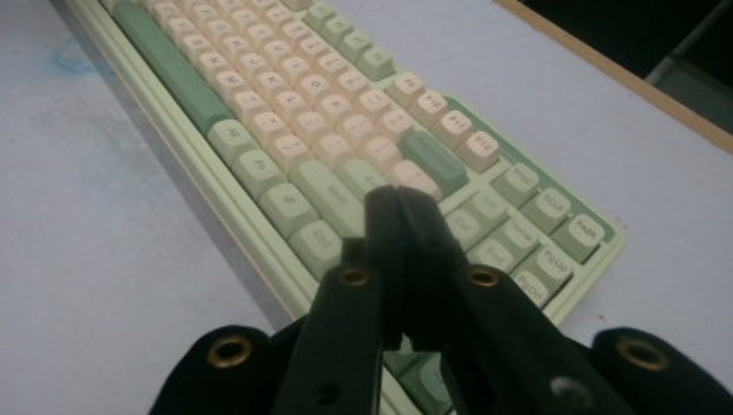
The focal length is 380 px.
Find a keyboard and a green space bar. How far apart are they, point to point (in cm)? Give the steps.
Keyboard: pixel (298, 123), depth: about 19.0 cm
Green space bar: pixel (204, 108), depth: about 18.4 cm
Difference across the image: about 4.5 cm
Depth difference = 19.0 - 18.4 = 0.6 cm
Distance = sqrt(difference across the image^2 + depth difference^2) = sqrt(4.5^2 + 0.6^2) = 4.5 cm
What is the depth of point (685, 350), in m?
0.194
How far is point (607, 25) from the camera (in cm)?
144.4
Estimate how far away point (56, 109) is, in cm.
19.9
